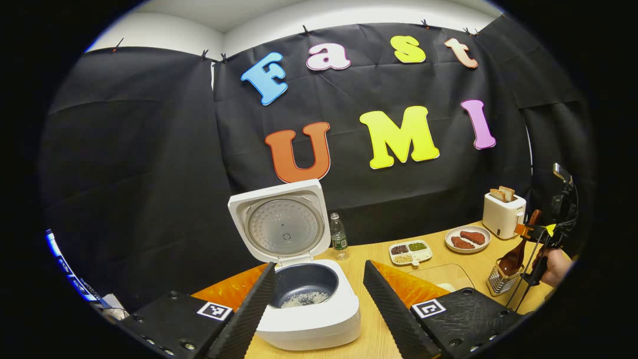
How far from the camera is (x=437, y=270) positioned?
0.403m

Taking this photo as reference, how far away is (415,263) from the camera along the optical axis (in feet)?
1.525

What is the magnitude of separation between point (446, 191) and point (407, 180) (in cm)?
21.7

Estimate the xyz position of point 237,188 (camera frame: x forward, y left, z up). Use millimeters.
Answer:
(896, 413, -53)

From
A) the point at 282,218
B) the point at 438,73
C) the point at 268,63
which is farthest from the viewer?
the point at 268,63

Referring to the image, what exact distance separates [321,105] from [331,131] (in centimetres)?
14.9

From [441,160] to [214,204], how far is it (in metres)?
1.071

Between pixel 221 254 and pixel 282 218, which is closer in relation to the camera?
pixel 282 218

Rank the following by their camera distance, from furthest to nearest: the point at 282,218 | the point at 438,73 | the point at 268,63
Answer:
the point at 268,63 → the point at 438,73 → the point at 282,218

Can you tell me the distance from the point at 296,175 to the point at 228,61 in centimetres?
92.0

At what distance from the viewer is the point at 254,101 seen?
2.789 ft

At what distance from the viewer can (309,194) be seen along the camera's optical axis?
1.370 feet

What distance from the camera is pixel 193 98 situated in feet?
2.323

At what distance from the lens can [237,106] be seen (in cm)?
85.8

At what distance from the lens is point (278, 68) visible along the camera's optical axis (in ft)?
2.662

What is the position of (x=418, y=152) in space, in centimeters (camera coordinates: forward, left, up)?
(73.5, -43.3, 13.4)

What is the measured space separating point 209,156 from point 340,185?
2.104 feet

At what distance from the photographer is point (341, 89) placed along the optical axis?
30.69 inches

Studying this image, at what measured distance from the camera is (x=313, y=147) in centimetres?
82.8

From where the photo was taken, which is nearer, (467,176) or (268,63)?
(467,176)

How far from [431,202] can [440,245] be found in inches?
10.86

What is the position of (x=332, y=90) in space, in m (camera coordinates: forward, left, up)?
(0.789, -0.059, 0.472)
